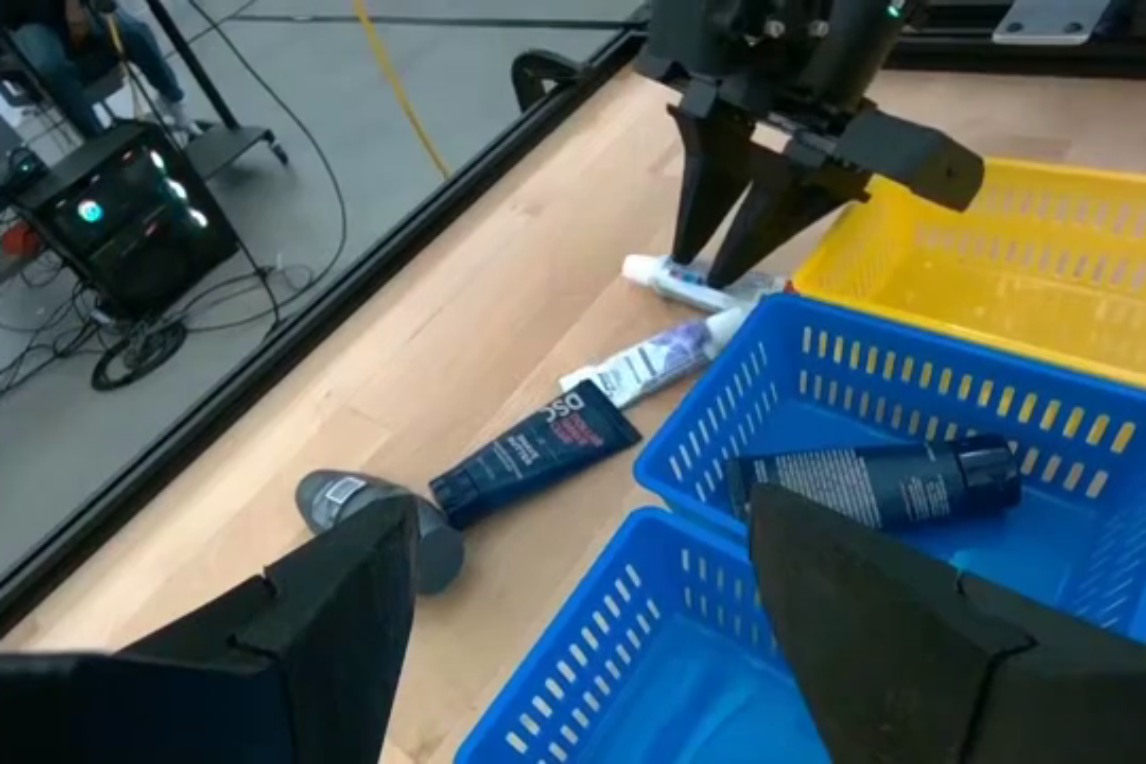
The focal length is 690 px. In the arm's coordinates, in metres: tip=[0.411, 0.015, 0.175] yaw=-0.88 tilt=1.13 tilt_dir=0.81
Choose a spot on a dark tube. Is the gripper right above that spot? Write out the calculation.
Dark tube: at (883, 487)
Spot straight below the gripper: below the picture
Offset right in the picture ≈ 0.099 m
Offset up in the picture ≈ 0.096 m
Picture right, in the arm's axes = (cos(yaw), sin(yaw)) = (cos(-0.88), sin(-0.88)) = (0.637, -0.771)
Picture up, in the arm's axes = (-sin(yaw), cos(yaw)) = (0.771, 0.637)
Move = offset right × picture right + offset up × picture up = 0.099 × (0.637, -0.771) + 0.096 × (0.771, 0.637) = (0.137, -0.015) m
Goal = tip + move = (0.411, 0.015) + (0.137, -0.015) = (0.548, 0.000) m
Distance to move = √(0.137² + (-0.015)²) = 0.138 m
Lined up (within 0.02 m)? 0.138 ≥ 0.02, so no
